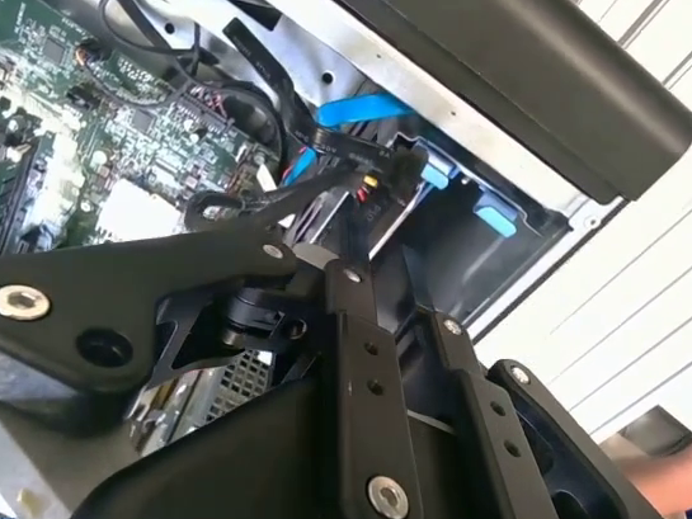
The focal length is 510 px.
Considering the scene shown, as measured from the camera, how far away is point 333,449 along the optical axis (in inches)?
2.77

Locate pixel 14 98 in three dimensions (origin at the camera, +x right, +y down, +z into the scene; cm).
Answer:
(-20.6, -10.0, 31.5)

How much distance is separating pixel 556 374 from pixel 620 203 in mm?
288

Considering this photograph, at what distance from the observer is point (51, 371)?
0.206ft

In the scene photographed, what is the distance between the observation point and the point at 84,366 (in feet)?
0.213

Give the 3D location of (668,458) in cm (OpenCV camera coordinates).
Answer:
(40.1, 24.7, 60.5)

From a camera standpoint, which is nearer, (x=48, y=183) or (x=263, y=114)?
(x=263, y=114)

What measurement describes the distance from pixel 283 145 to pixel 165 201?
0.093 m

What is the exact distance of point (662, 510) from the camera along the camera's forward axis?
0.578 m

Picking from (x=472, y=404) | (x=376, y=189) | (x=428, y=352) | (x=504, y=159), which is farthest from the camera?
(x=376, y=189)

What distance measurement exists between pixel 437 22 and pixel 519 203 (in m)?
0.072

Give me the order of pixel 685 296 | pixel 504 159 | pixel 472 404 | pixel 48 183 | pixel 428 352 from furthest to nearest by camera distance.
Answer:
pixel 685 296 → pixel 48 183 → pixel 504 159 → pixel 428 352 → pixel 472 404

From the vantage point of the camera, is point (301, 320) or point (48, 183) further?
point (48, 183)

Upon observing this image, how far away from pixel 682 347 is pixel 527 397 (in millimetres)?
365

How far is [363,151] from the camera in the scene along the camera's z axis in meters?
0.145

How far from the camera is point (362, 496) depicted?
2.48 inches

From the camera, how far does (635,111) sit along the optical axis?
0.496 ft

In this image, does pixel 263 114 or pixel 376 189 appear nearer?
pixel 376 189

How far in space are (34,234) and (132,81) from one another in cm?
14.1

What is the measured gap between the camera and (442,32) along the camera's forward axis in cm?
14.2

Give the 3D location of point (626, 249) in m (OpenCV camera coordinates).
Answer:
(0.199, -0.007, 0.351)

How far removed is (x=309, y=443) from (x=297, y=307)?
1.40 inches

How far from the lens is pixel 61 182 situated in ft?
1.117
